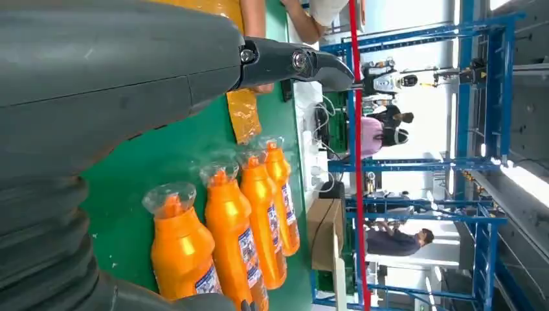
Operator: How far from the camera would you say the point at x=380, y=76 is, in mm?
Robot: 3128 mm
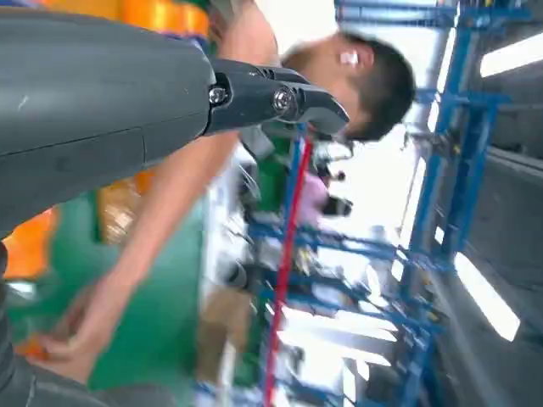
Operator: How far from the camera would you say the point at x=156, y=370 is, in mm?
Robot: 731 mm
